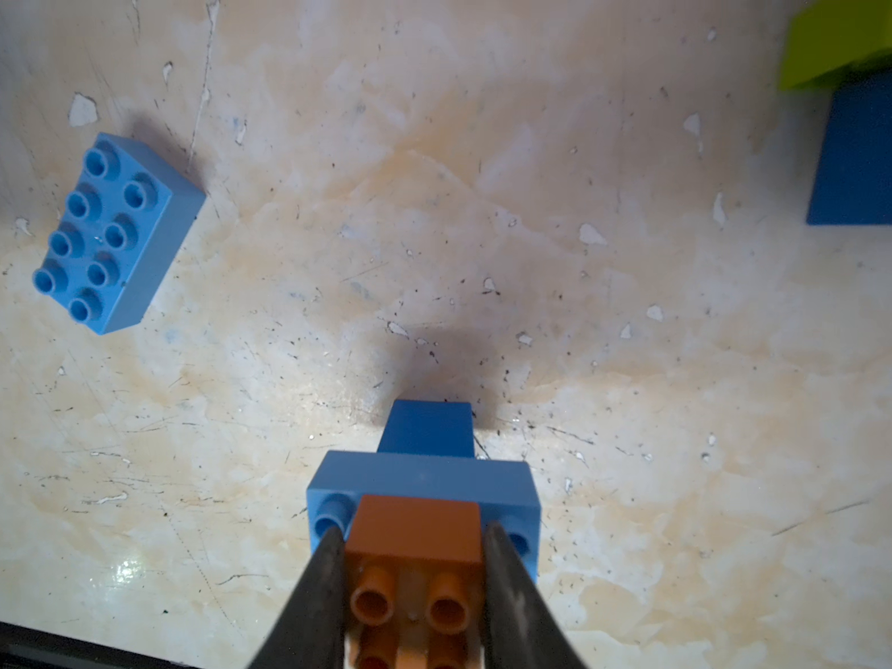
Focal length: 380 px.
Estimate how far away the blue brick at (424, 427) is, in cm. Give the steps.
Physical size ≈ 3.2 cm
Opposite edges: (386, 425), (473, 430)
Size in the image = √((473 − 386)² + (430 − 425)²) = 87 px
Distance = focal length × physical size / size in the image = 380 × 3.2 / 87 = 14.0 cm
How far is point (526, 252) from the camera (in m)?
0.140
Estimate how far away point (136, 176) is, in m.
0.133
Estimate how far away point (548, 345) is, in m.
0.146
